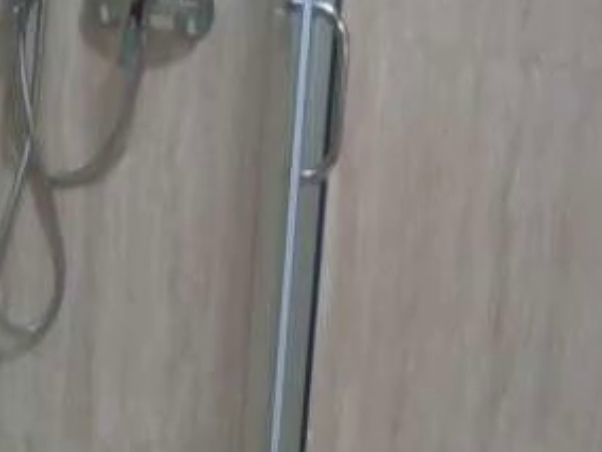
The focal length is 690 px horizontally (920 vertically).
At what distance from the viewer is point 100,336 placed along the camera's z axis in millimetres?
1218

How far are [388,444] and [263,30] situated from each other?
608mm

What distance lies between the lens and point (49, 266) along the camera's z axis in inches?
47.35

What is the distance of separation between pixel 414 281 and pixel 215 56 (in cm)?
46.6

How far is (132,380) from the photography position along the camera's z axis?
1.227 metres

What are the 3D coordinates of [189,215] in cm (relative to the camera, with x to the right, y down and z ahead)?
(-19.3, -1.4, 121.9)

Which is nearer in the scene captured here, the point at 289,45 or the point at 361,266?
the point at 289,45

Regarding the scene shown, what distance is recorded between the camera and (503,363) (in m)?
1.291

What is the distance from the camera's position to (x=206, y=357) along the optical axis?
1.236 metres

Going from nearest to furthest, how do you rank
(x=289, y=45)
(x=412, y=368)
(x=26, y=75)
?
(x=289, y=45) → (x=26, y=75) → (x=412, y=368)

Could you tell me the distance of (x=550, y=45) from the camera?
125.9 cm

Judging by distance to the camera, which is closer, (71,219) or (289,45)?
(289,45)

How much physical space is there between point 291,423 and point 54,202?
0.573 m

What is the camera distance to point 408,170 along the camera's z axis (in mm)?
1252

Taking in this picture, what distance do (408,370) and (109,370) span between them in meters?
0.541

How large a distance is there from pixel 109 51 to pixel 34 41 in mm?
120

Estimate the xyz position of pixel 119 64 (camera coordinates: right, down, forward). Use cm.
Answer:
(-30.6, -20.4, 119.5)

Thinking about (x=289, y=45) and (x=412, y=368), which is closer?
(x=289, y=45)

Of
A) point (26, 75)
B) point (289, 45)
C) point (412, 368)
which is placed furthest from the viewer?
point (412, 368)

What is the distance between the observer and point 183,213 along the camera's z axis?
1.218m

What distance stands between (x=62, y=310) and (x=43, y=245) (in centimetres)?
9.0

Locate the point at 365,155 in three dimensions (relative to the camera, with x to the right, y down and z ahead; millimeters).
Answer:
(118, -94, 1244)

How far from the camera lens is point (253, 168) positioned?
1206 mm
